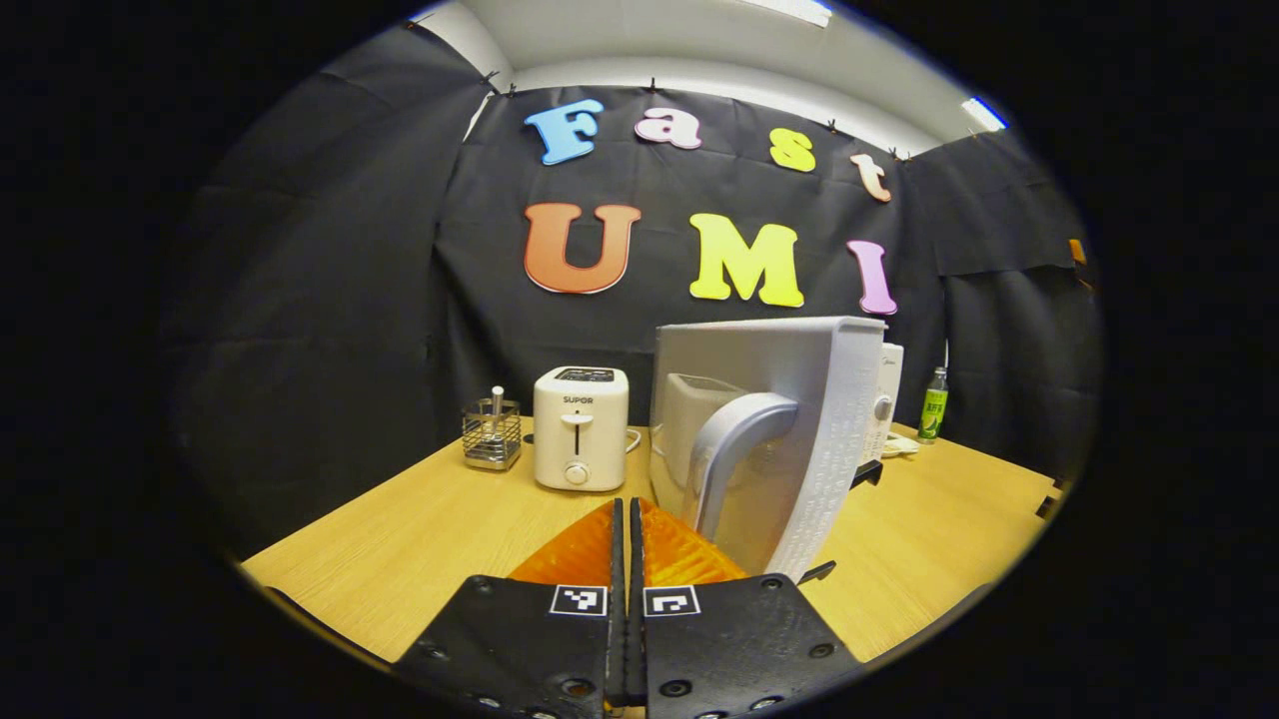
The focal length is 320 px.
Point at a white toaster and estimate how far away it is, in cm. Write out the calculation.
Position in the image: (580, 392)
Edges: (534, 428), (626, 428)
Apparent size = 626 - 534 = 92 px
Actual size ≈ 10.9 cm
Depth = focal length · actual size / apparent size = 320 · 10.9 / 92 = 37.9 cm
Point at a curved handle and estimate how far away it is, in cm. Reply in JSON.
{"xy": [752, 420], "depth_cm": 12.4}
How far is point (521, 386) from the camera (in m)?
0.762
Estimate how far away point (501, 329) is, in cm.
73.5
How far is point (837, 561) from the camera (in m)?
0.210
